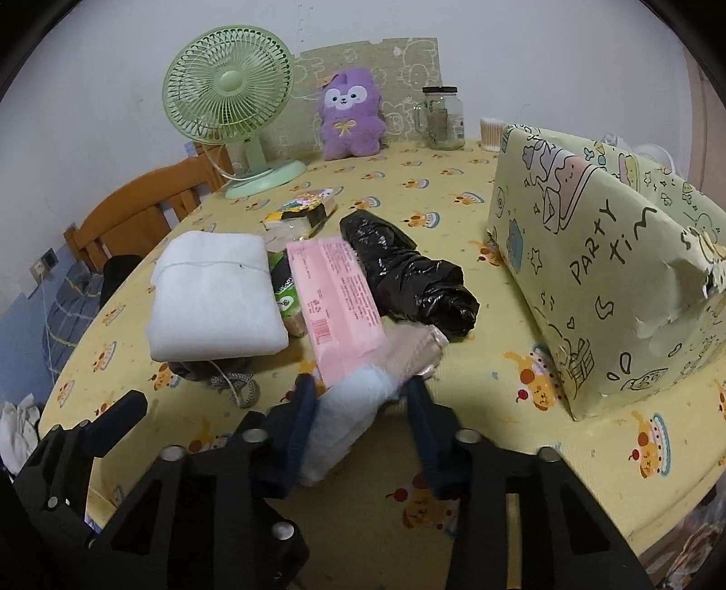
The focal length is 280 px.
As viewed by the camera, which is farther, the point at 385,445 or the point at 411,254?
the point at 411,254

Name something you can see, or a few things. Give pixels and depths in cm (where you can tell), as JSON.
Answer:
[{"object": "snack packet", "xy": [304, 212], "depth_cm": 25.3}, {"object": "pink pack", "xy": [335, 291], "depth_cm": 15.2}, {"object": "paper-covered box", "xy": [602, 271]}]

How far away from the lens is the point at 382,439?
113mm

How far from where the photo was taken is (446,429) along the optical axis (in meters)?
0.08

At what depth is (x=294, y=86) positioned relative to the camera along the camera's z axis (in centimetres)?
47.9

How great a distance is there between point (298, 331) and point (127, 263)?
79.7 cm

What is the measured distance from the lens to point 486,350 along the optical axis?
13.8 centimetres

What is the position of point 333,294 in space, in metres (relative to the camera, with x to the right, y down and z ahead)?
(-0.015, -0.010, 0.150)

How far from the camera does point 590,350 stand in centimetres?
8.1

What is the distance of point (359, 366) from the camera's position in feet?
0.41

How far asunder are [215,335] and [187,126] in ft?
1.31

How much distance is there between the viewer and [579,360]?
0.296 ft

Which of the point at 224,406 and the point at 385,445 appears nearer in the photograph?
the point at 385,445

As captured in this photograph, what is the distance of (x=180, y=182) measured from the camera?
1.976 ft

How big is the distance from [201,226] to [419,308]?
39.0 cm

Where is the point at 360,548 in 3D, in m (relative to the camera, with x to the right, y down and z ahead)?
(0.000, 0.089, 0.078)

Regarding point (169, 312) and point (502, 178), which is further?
point (502, 178)

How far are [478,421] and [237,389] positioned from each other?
127 mm
